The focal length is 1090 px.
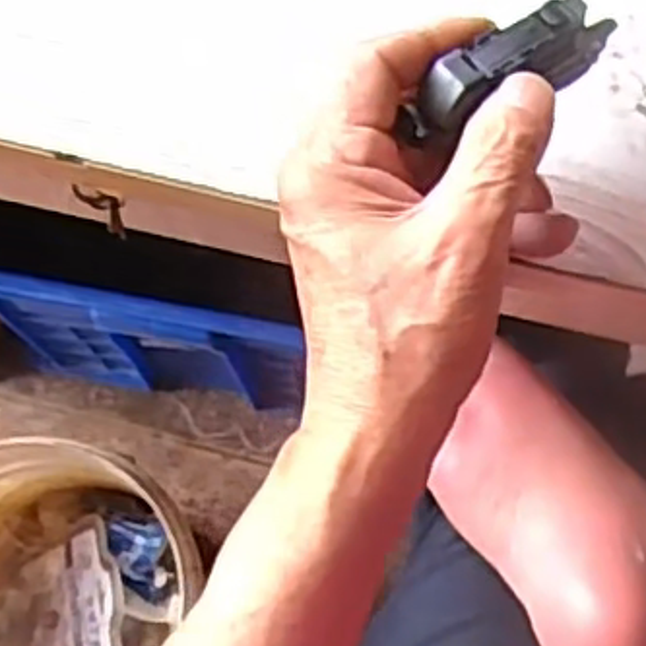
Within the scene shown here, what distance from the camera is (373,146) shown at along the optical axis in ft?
1.060

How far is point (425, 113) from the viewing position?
0.340m

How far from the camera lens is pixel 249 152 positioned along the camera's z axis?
1.324 feet

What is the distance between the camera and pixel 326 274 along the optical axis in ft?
1.043

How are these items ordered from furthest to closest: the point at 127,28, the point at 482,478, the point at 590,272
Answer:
the point at 482,478
the point at 127,28
the point at 590,272

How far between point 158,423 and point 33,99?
2.499 feet

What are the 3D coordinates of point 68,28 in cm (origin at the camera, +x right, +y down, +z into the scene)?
(-9.5, -11.1, 41.7)

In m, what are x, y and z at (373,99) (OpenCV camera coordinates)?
(0.015, -0.068, 0.328)

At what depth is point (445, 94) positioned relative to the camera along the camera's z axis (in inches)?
13.21

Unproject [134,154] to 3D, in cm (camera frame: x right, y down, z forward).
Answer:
(-6.7, -6.1, 39.8)

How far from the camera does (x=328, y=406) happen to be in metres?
0.321

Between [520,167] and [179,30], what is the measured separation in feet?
0.541

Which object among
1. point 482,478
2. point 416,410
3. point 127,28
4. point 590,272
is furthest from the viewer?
point 482,478

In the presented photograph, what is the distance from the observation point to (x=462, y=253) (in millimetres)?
304

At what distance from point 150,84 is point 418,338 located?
0.167 m

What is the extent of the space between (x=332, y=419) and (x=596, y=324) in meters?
0.247

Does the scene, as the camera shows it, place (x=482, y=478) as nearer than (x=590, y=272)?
No

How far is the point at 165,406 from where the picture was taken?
1.140 meters

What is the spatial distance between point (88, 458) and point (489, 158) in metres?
0.656

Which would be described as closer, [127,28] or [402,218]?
[402,218]

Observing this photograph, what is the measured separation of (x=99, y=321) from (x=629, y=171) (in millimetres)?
576

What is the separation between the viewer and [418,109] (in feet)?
1.126
